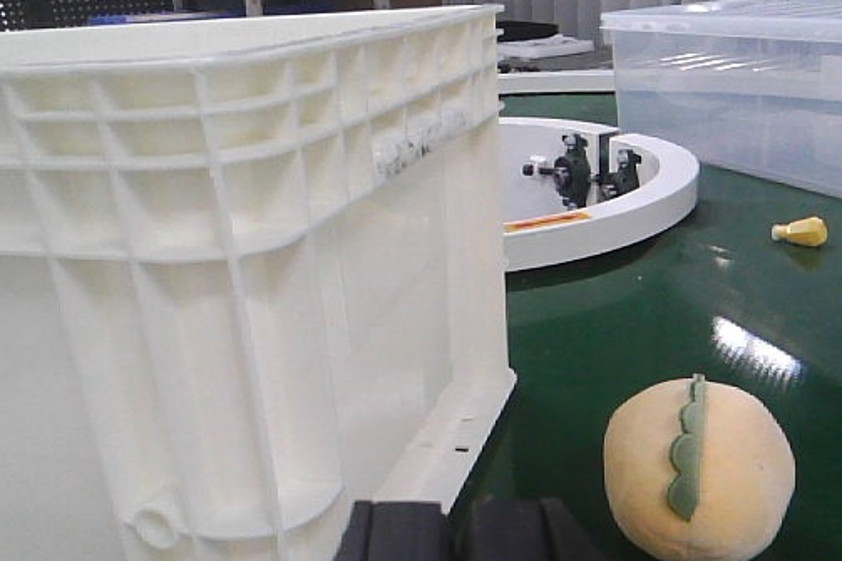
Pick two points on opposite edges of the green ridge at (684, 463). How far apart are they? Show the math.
Actual size ≈ 6.0 cm
Endpoints: (681, 517), (691, 377)
Apparent size = √((691 − 681)² + (517 − 377)²) = 140 px
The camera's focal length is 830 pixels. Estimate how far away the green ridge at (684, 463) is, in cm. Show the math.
Depth = focal length × actual size / apparent size = 830 × 6.0 / 140 = 35.6 cm
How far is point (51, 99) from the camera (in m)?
0.212
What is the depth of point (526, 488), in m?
0.420
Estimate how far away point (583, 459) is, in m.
0.442
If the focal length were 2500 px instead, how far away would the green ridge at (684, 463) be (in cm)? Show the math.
Depth = focal length × actual size / apparent size = 2500 × 6.0 / 140 = 107.1 cm
